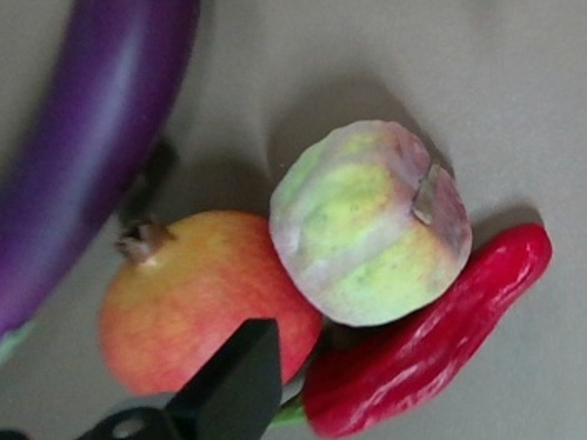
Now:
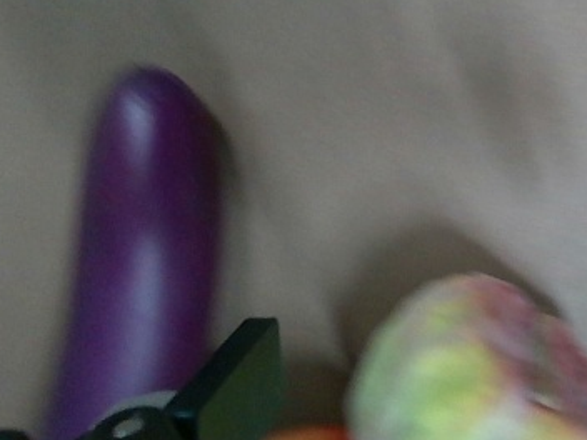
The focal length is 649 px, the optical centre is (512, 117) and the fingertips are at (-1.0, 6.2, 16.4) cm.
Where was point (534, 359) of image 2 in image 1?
[419, 187]
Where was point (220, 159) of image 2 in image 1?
out of view
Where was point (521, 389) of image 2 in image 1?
[404, 203]
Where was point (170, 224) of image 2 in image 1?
[154, 22]
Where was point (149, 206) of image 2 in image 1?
[140, 4]
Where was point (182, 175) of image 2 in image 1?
out of view
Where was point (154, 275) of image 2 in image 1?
[132, 59]
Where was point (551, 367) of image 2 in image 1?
[430, 197]
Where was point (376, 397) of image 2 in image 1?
[297, 191]
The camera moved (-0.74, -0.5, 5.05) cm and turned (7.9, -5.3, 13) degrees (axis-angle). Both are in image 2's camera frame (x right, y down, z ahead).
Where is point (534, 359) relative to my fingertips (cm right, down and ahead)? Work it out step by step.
Match in image 1: (419, 187)
Lens distortion: small
Without the rotation = (419, 187) rotated by (-7.9, 5.3, -13) degrees = (506, 291)
Disparity in y = 291 - 359 = -68 px
Pixels from centre = 291 - 117 = 174 px
Depth = (focal length * move down - pixels from centre * move ahead) / disparity = (649 * (-0.5) - 174 * 5.05) / (-68) = (-324.5 - 878.7) / (-68) = -1203.2 / (-68) = 17.7 cm
Right of the camera = (x - centre x) * depth / focal length = (534 - 512) * 17.7 / 649 = 0.6 cm
Down from the camera = (y - centre y) * depth / focal length = (359 - 117) * 17.7 / 649 = 6.6 cm
From the fingertips = (right, down, depth) - fingertips = (0.6, 6.6, 17.7) - (-1.0, 6.2, 16.4) = (1.6, 0.4, 1.3) cm
Between the fingers? maybe
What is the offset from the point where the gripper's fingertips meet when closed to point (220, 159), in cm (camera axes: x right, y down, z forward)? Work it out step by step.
Match in image 1: out of view, so can't triangulate
Estimated depth: about 20.3 cm
Right of the camera = (x - centre x) * depth / focal length = (220 - 512) * 20.3 / 649 = -9.1 cm
Down from the camera = (y - centre y) * depth / focal length = (159 - 117) * 20.3 / 649 = 1.3 cm
From the fingertips = (right, down, depth) - fingertips = (-9.1, 1.3, 20.3) - (-1.0, 6.2, 16.4) = (-8.1, -4.9, 3.9) cm
Between the fingers? no
